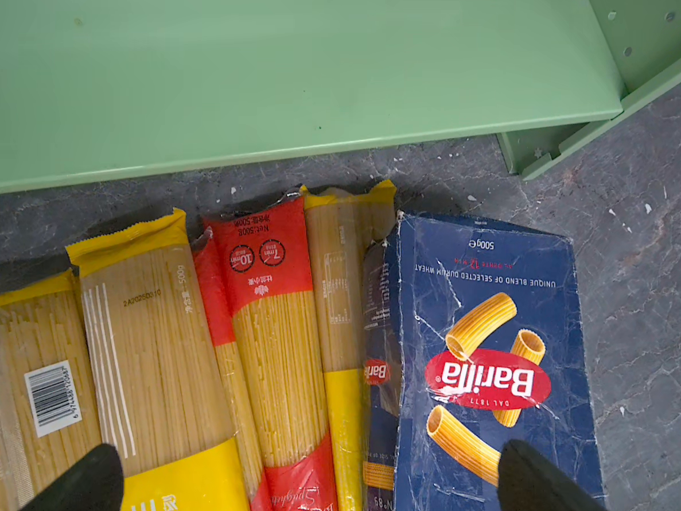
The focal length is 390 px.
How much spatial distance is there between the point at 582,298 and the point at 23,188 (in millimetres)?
456

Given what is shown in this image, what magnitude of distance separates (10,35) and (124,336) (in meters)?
0.178

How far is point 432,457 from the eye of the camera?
238 millimetres

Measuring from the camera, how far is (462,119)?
260 mm

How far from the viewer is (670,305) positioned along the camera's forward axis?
0.418 metres

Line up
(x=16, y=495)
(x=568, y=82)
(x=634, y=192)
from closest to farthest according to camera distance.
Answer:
(x=16, y=495)
(x=568, y=82)
(x=634, y=192)

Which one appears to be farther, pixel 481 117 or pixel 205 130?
pixel 481 117

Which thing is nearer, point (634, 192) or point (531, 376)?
point (531, 376)

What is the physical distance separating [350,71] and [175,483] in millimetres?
265

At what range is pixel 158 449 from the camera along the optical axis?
0.772 ft

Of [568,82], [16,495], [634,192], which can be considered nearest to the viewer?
[16,495]

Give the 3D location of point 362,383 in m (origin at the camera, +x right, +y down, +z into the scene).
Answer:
(0.015, 0.090, 0.294)

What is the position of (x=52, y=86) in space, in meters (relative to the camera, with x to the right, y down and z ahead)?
(-0.160, -0.088, 0.201)

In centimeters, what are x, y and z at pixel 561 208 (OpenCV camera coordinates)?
(22.6, -4.5, 41.7)

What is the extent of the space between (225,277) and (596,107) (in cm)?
29.3

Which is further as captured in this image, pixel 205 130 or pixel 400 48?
pixel 400 48

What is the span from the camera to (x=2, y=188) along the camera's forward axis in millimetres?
186

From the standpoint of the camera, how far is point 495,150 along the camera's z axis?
16.46 inches

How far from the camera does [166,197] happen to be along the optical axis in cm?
32.8

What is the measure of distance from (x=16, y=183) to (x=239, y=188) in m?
0.177

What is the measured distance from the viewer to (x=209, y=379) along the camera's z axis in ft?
0.822

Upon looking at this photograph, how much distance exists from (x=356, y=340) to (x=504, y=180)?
232 millimetres

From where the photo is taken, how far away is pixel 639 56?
0.278 meters
